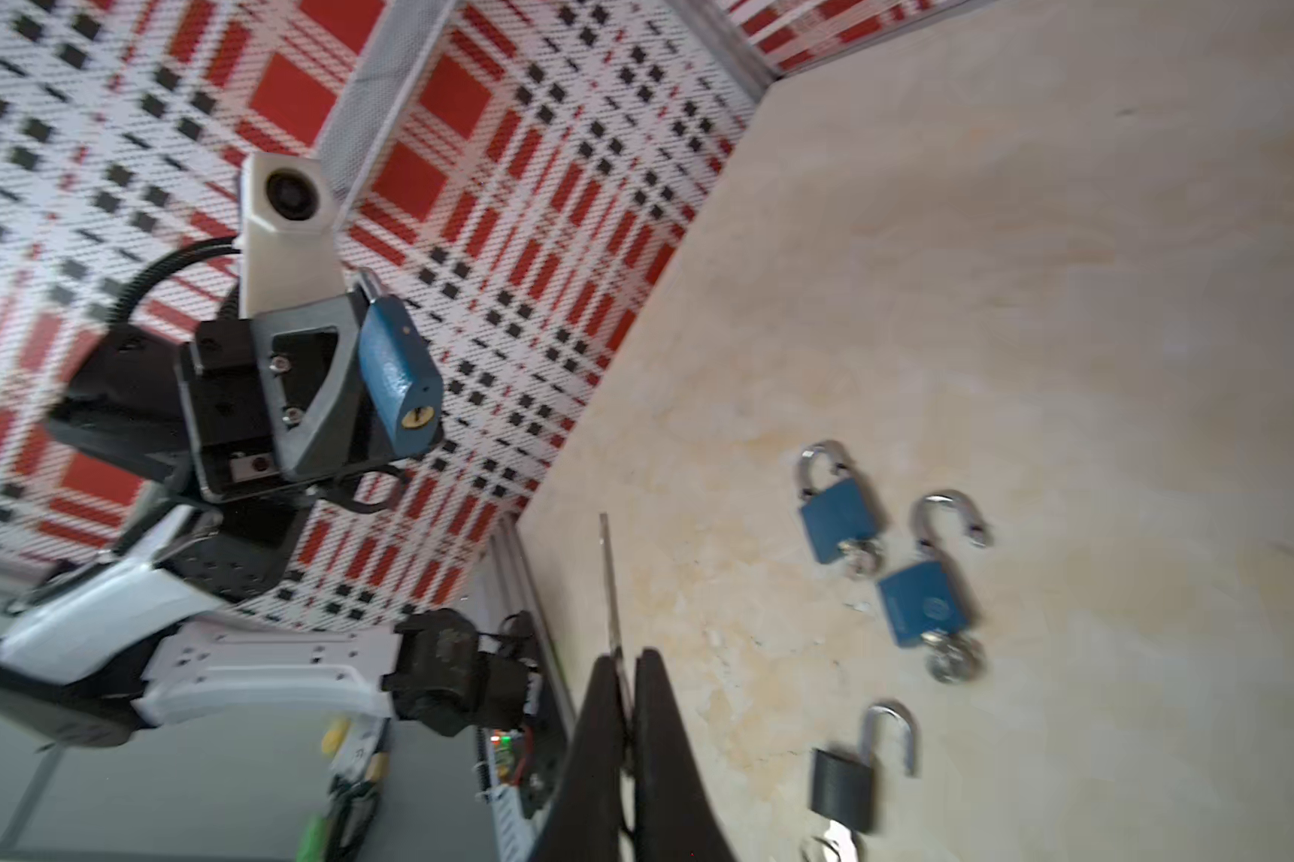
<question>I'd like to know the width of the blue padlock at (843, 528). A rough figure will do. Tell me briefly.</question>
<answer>Maybe 42 millimetres.</answer>
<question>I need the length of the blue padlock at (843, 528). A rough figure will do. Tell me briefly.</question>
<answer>Approximately 99 millimetres.</answer>
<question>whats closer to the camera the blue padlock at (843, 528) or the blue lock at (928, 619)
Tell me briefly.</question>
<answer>It looks like the blue lock is nearer.</answer>
